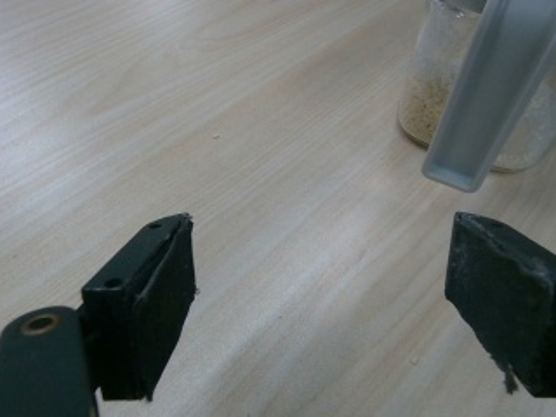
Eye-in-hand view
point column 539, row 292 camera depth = 0.066 m
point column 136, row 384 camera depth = 0.068 m
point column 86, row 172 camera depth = 0.185 m
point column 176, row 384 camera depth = 0.129 m
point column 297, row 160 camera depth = 0.186 m
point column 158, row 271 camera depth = 0.074 m
